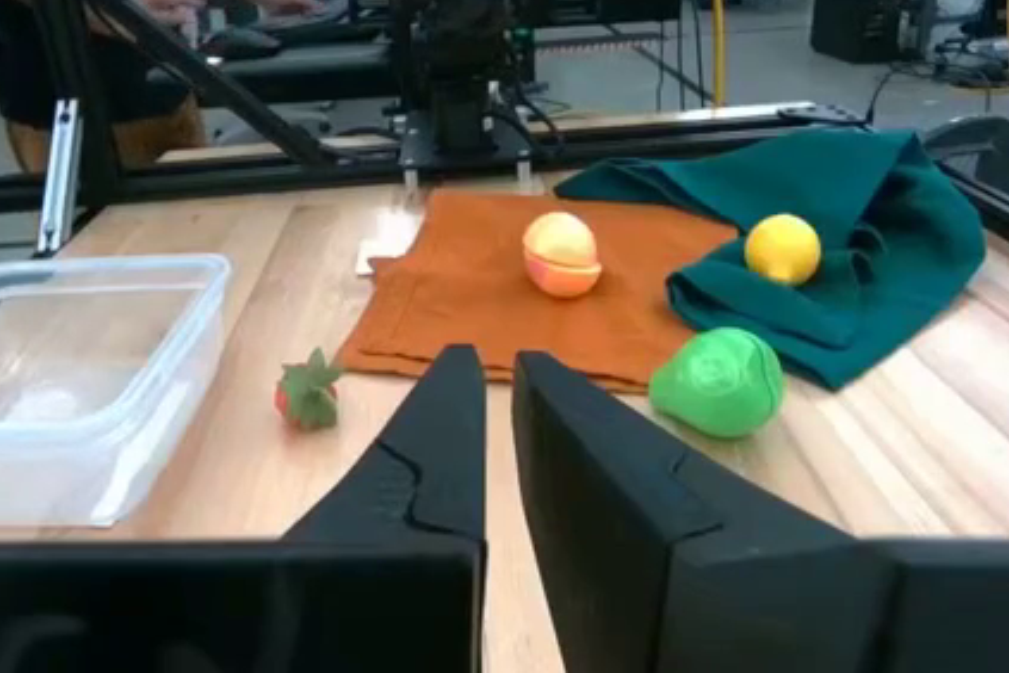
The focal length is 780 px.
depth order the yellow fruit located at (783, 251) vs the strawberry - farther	The yellow fruit
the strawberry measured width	2.9 centimetres
